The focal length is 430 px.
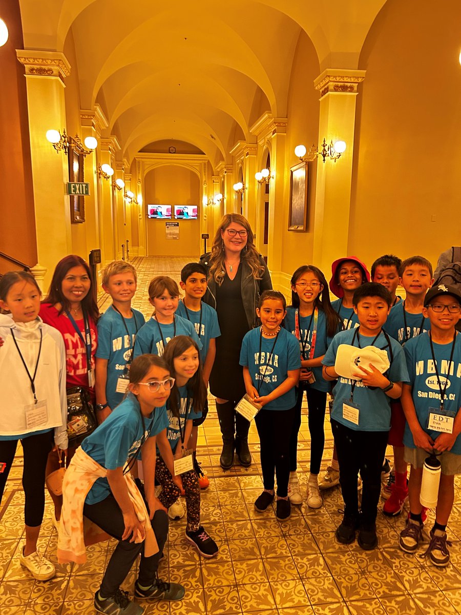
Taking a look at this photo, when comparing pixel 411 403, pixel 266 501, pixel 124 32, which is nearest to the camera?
pixel 411 403

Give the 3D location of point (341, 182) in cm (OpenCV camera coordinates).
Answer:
(193, -218, 747)

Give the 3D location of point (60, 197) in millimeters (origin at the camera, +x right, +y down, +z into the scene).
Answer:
(-2858, -1850, 7211)

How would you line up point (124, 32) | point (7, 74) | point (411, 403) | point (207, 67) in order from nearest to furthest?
point (411, 403)
point (7, 74)
point (124, 32)
point (207, 67)

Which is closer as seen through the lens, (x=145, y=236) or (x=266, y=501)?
(x=266, y=501)

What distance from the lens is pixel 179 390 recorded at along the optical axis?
8.21ft

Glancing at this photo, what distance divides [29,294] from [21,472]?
6.65 feet

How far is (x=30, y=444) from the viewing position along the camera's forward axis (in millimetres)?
2217

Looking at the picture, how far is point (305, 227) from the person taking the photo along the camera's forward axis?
888 cm

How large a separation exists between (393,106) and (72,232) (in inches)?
250

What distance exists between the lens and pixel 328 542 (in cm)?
262

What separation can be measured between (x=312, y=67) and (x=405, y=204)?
11.0ft

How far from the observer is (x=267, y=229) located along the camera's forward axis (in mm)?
13258

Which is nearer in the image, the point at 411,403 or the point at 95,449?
the point at 95,449

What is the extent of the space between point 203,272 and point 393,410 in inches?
59.7

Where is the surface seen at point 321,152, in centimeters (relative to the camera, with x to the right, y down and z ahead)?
(158, -269, 744)

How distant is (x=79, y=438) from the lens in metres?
2.43

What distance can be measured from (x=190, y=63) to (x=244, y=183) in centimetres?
398

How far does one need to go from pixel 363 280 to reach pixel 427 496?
1366 millimetres

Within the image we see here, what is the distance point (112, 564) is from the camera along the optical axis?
202 centimetres

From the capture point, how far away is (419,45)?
7289 mm

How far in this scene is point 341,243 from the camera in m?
7.67

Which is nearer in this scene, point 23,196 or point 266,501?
point 266,501
